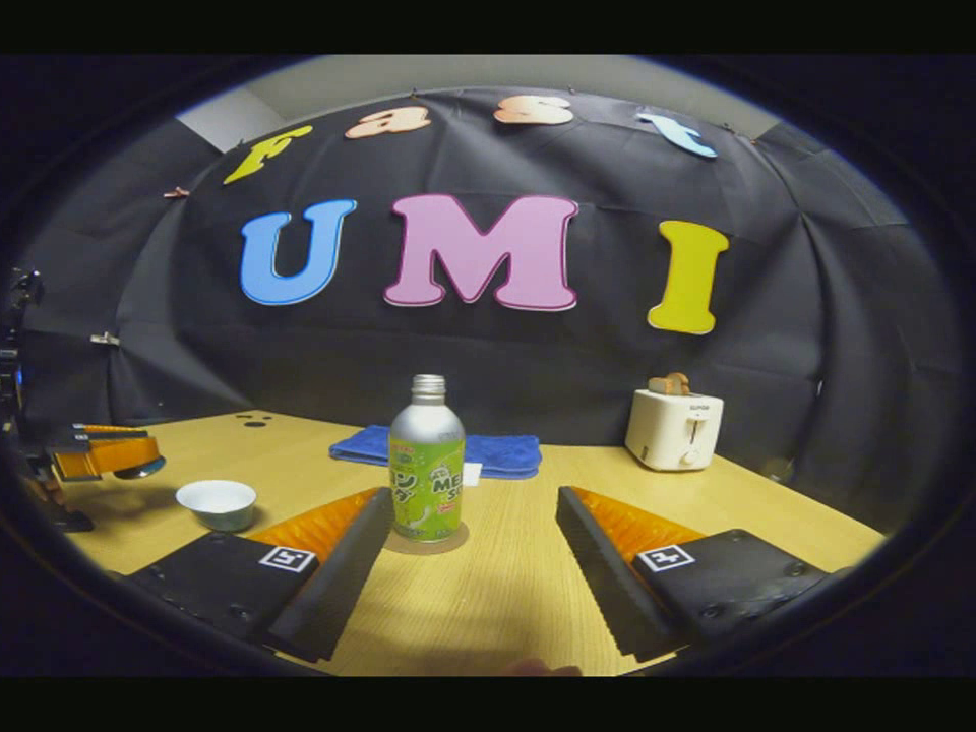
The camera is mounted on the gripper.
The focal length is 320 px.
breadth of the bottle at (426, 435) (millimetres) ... 60
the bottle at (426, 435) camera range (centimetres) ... 24.5
